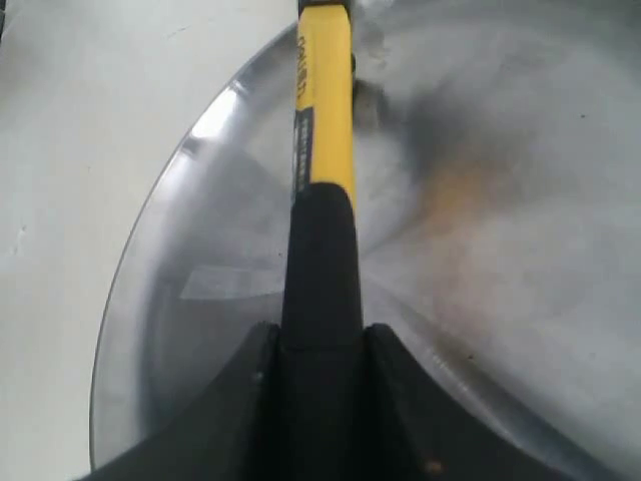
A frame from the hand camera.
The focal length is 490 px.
Camera distance of the point at x=366, y=135 in cm? No need to be exact. 20 cm
Is the distance from the camera to the point at x=78, y=93 smaller than the distance from the camera to the point at x=142, y=168? Return a boolean. False
How far does the camera sit from the point at x=396, y=395 in cm? No need to be exact. 8 cm
How far from the point at x=426, y=67 is the point at x=397, y=25 in cm? No need to be exact. 3 cm
Checking: how far is the point at x=397, y=25 from my camera right now in cm? No need to be exact. 21 cm
Let me know the depth of the point at x=509, y=26. Report lengths in cm. No need to be exact. 18 cm
Let me know the depth of the point at x=426, y=67. Report lengths in cm. No need to be exact. 19 cm
